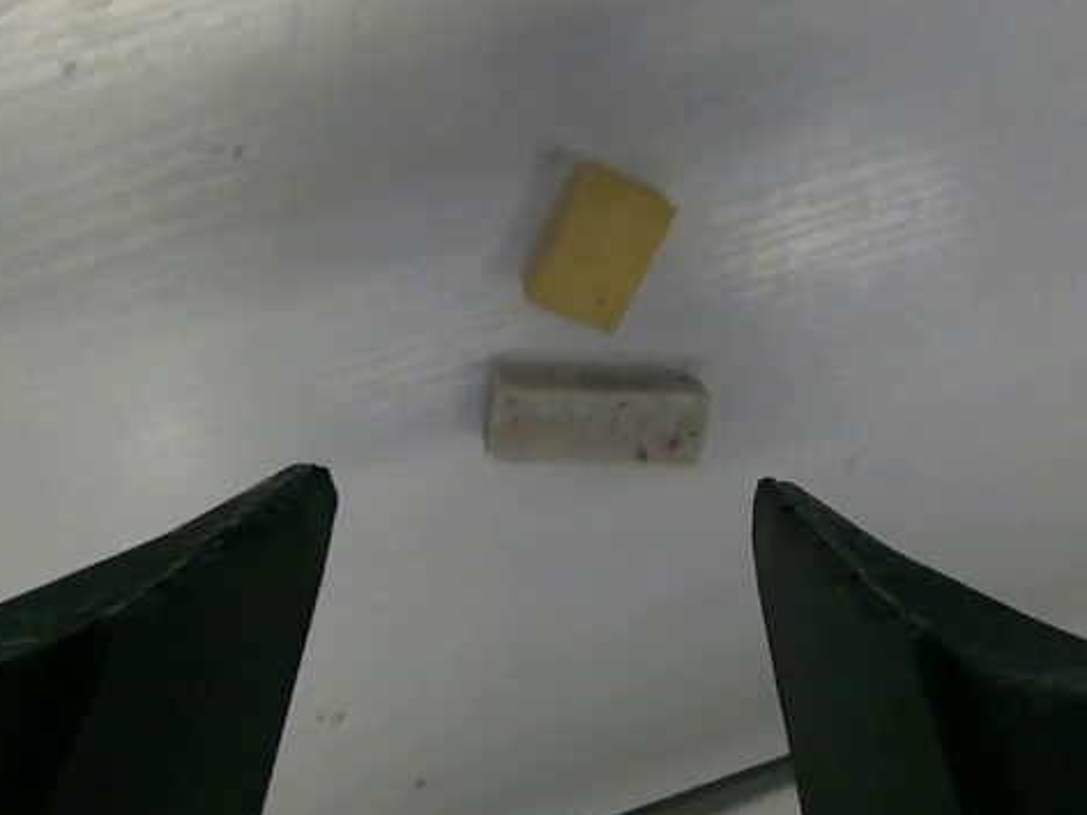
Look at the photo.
In reality, the yellow eraser located at (599, 245) is one inch wide.
Checking the table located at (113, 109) against the grey eraser located at (595, 410), the one with less depth is the table.
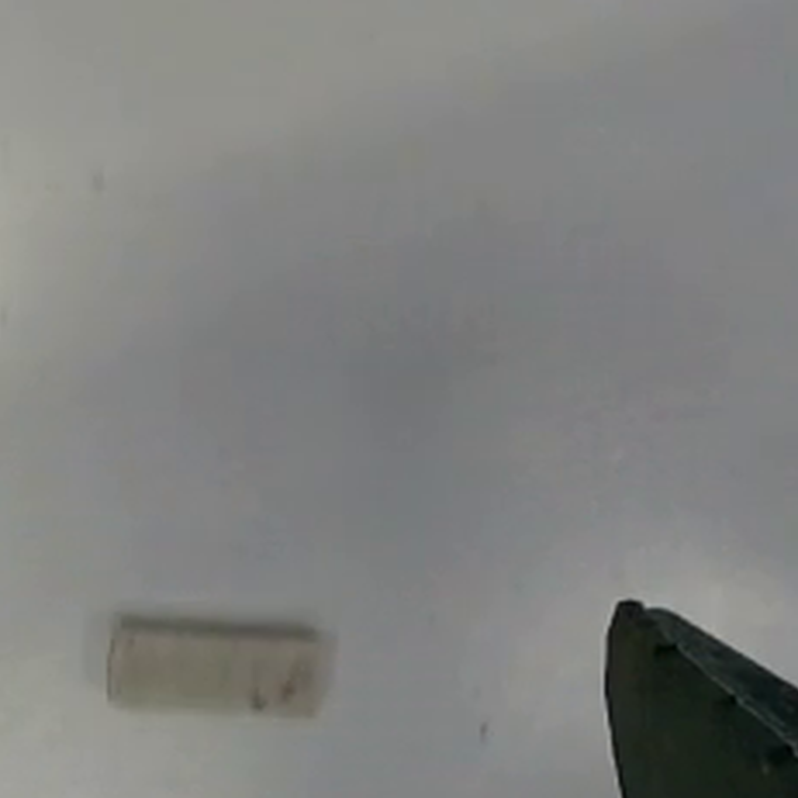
In reality, the eraser is one inch wide.
